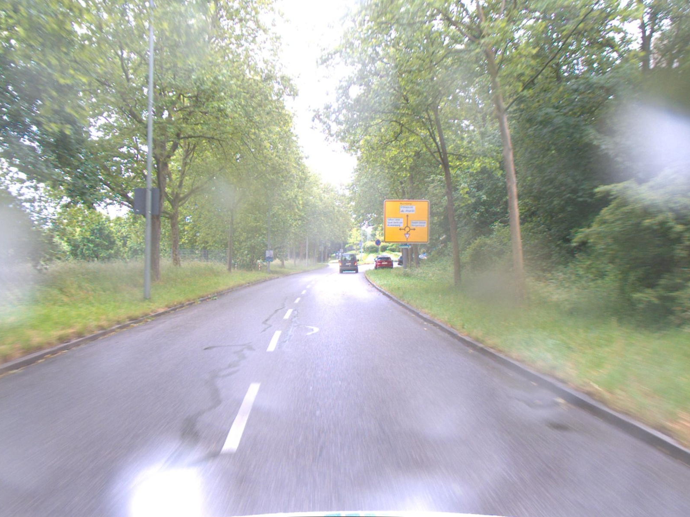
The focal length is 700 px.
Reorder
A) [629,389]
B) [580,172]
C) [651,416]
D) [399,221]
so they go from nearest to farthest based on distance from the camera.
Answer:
[651,416], [629,389], [580,172], [399,221]

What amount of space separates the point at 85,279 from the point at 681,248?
65.4 feet

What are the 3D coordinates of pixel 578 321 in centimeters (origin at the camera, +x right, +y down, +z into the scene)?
(464, 120, 1390)

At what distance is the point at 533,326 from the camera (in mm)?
13222

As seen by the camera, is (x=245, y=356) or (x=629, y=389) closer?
(x=629, y=389)

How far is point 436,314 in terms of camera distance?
17.4 metres

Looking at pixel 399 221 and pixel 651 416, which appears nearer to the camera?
pixel 651 416

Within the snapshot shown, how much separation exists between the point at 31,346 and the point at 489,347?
7341 millimetres

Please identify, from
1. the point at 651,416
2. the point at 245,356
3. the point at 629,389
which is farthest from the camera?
the point at 245,356

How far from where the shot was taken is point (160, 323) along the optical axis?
55.5 feet

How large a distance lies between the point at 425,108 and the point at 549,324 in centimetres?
1489

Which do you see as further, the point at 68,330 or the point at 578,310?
the point at 578,310

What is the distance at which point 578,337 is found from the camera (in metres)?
11.1

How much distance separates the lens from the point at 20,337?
35.9 ft

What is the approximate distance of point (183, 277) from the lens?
36.6 metres

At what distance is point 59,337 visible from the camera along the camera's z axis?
11915 millimetres

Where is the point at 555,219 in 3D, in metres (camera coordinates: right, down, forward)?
(7.20, -1.27, 23.83)

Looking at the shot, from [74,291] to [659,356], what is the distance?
17.9m

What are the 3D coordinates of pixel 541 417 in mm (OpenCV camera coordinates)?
(2012, 1558, 7171)

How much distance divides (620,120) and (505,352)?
1220 centimetres

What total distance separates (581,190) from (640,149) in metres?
1.86

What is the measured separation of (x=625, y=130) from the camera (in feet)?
67.0

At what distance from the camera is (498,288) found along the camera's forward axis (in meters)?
23.7
